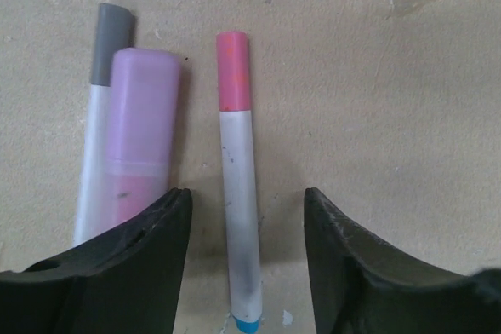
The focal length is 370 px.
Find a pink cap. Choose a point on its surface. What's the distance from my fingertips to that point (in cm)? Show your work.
Where the fingertips would meet: at (248, 194), depth ≈ 14.8 cm
Pink cap: at (232, 41), depth ≈ 14.1 cm
Ahead = object depth - fingertip depth = 14.1 - 14.8 = -0.7 cm
Right of the fingertips ≈ -0.6 cm
Down from the fingertips ≈ -6.0 cm
Distance = √(ahead² + right² + down²) = √((-0.7)² + (-0.6)² + (-6.0)²) = 6.1 cm
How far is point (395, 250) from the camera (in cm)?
8.4
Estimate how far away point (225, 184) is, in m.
0.148
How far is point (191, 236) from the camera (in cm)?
15.5
